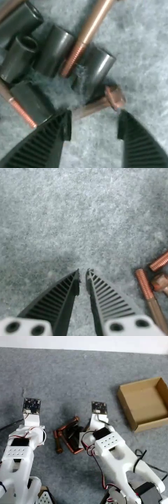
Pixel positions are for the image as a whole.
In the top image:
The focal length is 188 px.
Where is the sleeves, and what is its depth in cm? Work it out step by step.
Pixel: (54, 50)
Edges: (43, 74), (65, 30)
Size in pixels = sqrt((65 - 43)**2 + (74 - 30)**2) = 49 px
True size ~ 3.3 cm
Depth = focal length * true size / size in pixels = 188 * 3.3 / 49 = 12.7 cm
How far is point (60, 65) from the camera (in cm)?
13.4
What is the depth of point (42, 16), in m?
0.134
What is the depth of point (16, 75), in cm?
13.3
